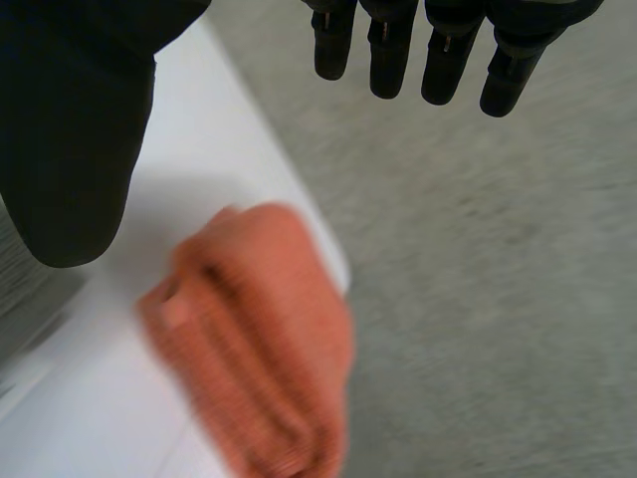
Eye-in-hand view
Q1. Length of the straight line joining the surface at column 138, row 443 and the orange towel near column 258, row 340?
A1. Around 8.3 cm

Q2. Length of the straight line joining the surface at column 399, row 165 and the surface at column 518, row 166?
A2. Around 16.2 cm

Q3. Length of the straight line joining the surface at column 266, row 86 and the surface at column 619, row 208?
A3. Around 52.5 cm

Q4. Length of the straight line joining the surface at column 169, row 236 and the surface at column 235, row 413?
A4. Around 13.7 cm

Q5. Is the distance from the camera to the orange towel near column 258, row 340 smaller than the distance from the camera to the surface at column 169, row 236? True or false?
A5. True

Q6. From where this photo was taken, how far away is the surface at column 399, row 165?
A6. Around 57.5 cm

